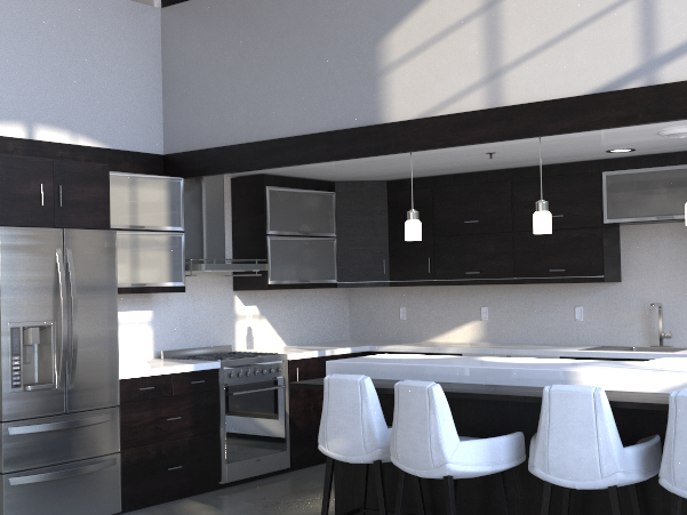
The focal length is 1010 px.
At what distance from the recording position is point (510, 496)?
5173 mm

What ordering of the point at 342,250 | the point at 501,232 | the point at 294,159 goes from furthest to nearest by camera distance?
the point at 342,250 → the point at 501,232 → the point at 294,159

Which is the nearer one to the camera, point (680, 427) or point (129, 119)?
point (680, 427)

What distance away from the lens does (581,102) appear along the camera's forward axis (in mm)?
5555

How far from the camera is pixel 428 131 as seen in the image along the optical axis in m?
6.12

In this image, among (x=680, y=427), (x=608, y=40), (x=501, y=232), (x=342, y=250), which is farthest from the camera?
(x=342, y=250)

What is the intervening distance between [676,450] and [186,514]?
319cm

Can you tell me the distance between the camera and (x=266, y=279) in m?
7.88

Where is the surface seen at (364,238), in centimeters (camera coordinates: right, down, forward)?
(17, -17, 867)

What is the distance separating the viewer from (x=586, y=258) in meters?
7.66

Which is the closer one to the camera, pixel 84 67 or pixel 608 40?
pixel 608 40

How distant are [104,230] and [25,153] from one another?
0.79 meters

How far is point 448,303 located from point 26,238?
4.11 m

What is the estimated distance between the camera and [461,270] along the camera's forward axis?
8.29m

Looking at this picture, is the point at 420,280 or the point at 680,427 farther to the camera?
the point at 420,280

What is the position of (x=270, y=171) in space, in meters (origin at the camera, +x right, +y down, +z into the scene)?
(-0.57, -0.66, 7.83)

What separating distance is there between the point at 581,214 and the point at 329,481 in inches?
135

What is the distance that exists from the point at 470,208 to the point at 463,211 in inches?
2.7

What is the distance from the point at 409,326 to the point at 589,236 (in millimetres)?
1958

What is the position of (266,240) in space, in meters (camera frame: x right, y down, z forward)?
(-0.60, -0.13, 7.90)

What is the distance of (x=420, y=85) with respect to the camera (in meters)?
6.18

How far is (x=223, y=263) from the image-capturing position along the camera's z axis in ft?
24.8

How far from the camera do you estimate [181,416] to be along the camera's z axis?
21.8ft
